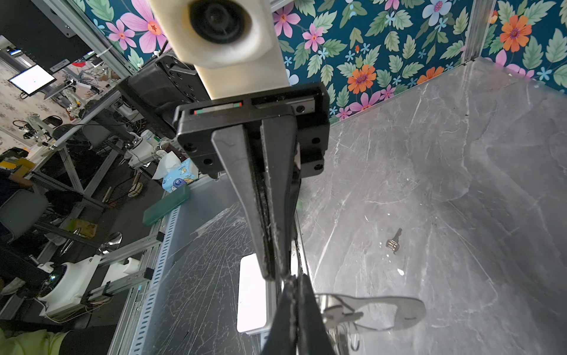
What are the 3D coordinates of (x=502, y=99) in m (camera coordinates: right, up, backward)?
(0.556, 0.182, -0.539)

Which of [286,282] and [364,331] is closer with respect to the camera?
[286,282]

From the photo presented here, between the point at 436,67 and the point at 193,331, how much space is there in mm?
1078

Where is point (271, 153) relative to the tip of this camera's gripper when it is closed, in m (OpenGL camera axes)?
(-0.013, 0.060, -0.019)

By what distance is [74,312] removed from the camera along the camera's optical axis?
26.87 inches

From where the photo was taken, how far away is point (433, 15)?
61.5 cm

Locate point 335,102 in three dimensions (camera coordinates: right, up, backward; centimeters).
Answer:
(14.7, 24.5, -76.2)

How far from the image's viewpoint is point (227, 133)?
0.388 ft

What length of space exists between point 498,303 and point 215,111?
0.49m

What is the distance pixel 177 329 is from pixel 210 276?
13.0cm

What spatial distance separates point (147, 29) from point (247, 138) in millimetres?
629

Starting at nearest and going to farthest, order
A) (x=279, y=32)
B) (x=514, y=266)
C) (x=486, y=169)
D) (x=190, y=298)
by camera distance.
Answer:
(x=514, y=266)
(x=486, y=169)
(x=190, y=298)
(x=279, y=32)

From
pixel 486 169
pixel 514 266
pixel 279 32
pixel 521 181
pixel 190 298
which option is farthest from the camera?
pixel 279 32

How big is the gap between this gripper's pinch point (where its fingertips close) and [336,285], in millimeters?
390

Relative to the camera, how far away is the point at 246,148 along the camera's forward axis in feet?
0.38

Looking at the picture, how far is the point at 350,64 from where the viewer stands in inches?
26.65

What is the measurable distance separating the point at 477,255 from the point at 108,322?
3.286 feet

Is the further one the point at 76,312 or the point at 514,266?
the point at 76,312

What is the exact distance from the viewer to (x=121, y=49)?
0.54 meters

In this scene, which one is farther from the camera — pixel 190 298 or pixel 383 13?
pixel 383 13

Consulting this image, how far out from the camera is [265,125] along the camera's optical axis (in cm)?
11.8

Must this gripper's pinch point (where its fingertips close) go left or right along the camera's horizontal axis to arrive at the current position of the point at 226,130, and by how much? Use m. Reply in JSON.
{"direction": "left", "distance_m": 0.041}

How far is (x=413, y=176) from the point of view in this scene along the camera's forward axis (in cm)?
50.8

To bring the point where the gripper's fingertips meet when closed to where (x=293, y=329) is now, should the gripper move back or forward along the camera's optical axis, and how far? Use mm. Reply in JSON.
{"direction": "back", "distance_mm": 30}

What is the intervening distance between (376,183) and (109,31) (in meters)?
0.78

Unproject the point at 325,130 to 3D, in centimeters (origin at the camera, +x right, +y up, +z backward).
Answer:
(2.1, 2.8, -14.7)

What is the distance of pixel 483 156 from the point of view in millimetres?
470
